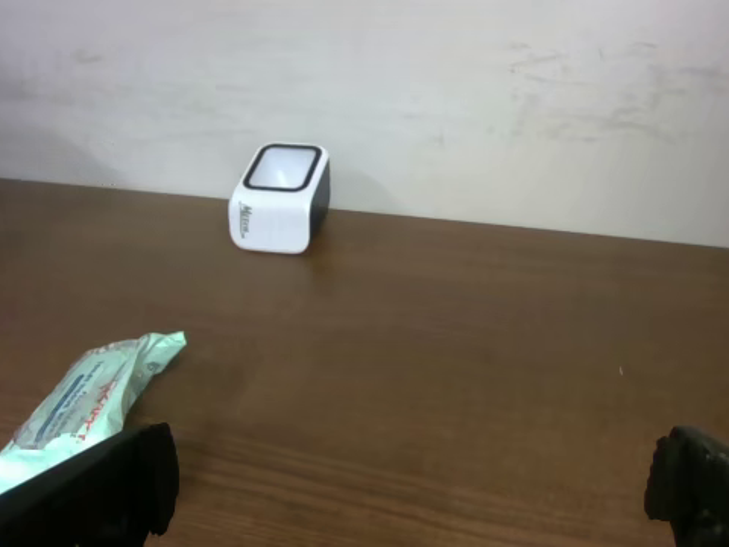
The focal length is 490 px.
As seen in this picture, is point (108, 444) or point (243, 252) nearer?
point (108, 444)

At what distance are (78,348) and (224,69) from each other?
0.37 m

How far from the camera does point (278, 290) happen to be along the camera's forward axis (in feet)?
1.59

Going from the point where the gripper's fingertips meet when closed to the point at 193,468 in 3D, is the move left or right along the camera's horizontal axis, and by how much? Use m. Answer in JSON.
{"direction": "left", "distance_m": 0.110}

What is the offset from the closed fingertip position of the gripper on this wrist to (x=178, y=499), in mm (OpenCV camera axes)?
(-112, 93, 192)

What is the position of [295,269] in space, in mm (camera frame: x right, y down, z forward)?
(-70, -4, 521)

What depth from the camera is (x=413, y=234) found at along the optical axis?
1.943 ft

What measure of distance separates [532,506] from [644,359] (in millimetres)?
181

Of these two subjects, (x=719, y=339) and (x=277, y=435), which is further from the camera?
(x=719, y=339)

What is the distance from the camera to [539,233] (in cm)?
59.2

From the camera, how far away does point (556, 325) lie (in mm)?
422

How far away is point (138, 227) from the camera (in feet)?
2.03

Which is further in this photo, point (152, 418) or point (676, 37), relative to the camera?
point (676, 37)

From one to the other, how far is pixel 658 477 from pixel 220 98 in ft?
2.12

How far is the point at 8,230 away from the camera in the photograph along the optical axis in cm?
61.9

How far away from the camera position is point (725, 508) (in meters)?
0.07

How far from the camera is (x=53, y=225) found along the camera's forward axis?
24.69 inches

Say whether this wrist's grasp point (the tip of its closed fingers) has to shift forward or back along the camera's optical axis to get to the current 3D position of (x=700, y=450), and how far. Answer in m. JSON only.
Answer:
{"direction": "back", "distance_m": 0.018}

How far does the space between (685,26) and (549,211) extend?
232mm

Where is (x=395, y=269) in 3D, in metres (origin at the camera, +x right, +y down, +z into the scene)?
(0.034, -0.004, 0.517)

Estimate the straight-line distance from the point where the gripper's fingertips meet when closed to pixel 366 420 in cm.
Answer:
24.8

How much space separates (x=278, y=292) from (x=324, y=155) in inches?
7.39

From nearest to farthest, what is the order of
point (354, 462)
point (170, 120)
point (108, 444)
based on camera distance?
point (108, 444), point (354, 462), point (170, 120)

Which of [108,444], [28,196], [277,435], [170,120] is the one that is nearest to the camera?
[108,444]

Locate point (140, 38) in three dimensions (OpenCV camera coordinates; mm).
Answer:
(-273, -288, 625)

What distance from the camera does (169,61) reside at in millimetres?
629

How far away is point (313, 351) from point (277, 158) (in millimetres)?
274
